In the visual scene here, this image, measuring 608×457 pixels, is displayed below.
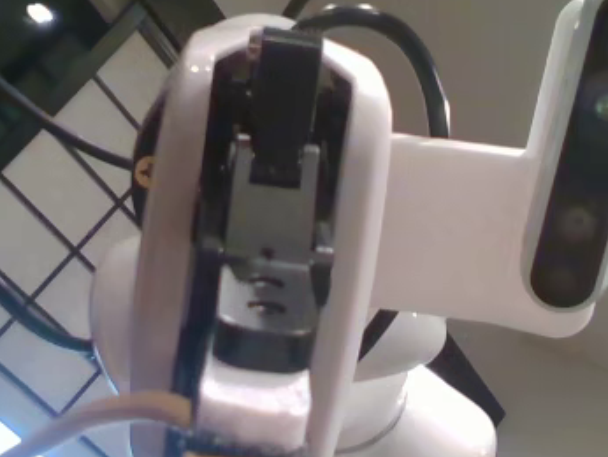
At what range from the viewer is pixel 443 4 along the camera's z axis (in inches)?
119.60

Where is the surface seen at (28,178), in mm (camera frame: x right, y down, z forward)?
(-913, -167, 3535)

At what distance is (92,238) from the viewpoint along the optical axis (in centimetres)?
370.6

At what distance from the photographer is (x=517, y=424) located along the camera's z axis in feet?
13.34

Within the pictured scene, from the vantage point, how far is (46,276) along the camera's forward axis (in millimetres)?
3590

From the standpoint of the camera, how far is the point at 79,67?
355.6 centimetres

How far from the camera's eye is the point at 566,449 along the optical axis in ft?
12.74

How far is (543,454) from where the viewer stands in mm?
3913

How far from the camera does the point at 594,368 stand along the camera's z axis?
4122 mm

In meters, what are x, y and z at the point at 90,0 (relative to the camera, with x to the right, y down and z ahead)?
(-0.712, -0.757, 3.595)

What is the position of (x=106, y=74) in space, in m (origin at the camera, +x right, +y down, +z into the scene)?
(-0.670, -0.521, 3.640)

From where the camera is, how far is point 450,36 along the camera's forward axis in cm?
312.8
